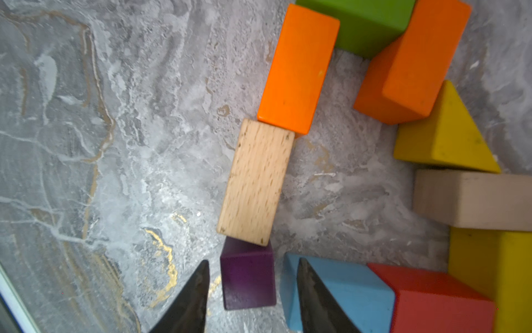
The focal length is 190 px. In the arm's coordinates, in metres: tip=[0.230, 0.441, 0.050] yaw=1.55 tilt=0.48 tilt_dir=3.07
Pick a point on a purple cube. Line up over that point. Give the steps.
Purple cube: at (246, 259)
Where the gripper would land: (256, 268)
Error right in the image: about -0.005 m
Error up in the image: about 0.005 m
Image right, in the arm's axes = (cos(yaw), sin(yaw)) = (cos(1.55), sin(1.55)) = (0.021, 1.000)
Image up, in the arm's axes = (-sin(yaw), cos(yaw)) = (-1.000, 0.021)
Move = error right * image right + error up * image up = -0.005 * (0.021, 1.000) + 0.005 * (-1.000, 0.021) = (-0.005, -0.005) m
Goal = tip + move = (0.230, 0.441) + (-0.005, -0.005) = (0.225, 0.436) m
Length of the move = sqrt((-0.005)^2 + (-0.005)^2) = 0.007 m
Lined up before moving (within 0.02 m)? 0.007 < 0.02, so yes
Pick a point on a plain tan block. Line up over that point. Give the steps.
Plain tan block: at (263, 149)
Where the gripper would land: (256, 268)
Error right in the image: about 0.003 m
Error up in the image: about 0.058 m
Image right, in the arm's axes = (cos(yaw), sin(yaw)) = (cos(1.55), sin(1.55)) = (0.021, 1.000)
Image up, in the arm's axes = (-sin(yaw), cos(yaw)) = (-1.000, 0.021)
Move = error right * image right + error up * image up = 0.003 * (0.021, 1.000) + 0.058 * (-1.000, 0.021) = (-0.058, 0.004) m
Goal = tip + move = (0.230, 0.441) + (-0.058, 0.004) = (0.172, 0.445) m
Length of the move = sqrt((-0.058)^2 + 0.004^2) = 0.058 m
Lined up before moving (within 0.02 m)? 0.058 >= 0.02, so no
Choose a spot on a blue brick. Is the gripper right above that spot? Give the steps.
Blue brick: at (364, 296)
Where the gripper would land: (256, 268)
Error right in the image: about 0.060 m
Error up in the image: about -0.018 m
Image right, in the arm's axes = (cos(yaw), sin(yaw)) = (cos(1.55), sin(1.55)) = (0.021, 1.000)
Image up, in the arm's axes = (-sin(yaw), cos(yaw)) = (-1.000, 0.021)
Move = error right * image right + error up * image up = 0.060 * (0.021, 1.000) + (-0.018) * (-1.000, 0.021) = (0.019, 0.060) m
Goal = tip + move = (0.230, 0.441) + (0.019, 0.060) = (0.249, 0.501) m
Length of the move = sqrt(0.019^2 + 0.060^2) = 0.063 m
Lined up (within 0.02 m)? 0.063 >= 0.02, so no
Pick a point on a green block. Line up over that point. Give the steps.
Green block: at (374, 21)
Where the gripper would land: (256, 268)
Error right in the image: about 0.061 m
Error up in the image: about 0.121 m
Image right, in the arm's axes = (cos(yaw), sin(yaw)) = (cos(1.55), sin(1.55)) = (0.021, 1.000)
Image up, in the arm's axes = (-sin(yaw), cos(yaw)) = (-1.000, 0.021)
Move = error right * image right + error up * image up = 0.061 * (0.021, 1.000) + 0.121 * (-1.000, 0.021) = (-0.120, 0.064) m
Goal = tip + move = (0.230, 0.441) + (-0.120, 0.064) = (0.110, 0.505) m
Length of the move = sqrt((-0.120)^2 + 0.064^2) = 0.136 m
Lined up before moving (within 0.02 m)? 0.136 >= 0.02, so no
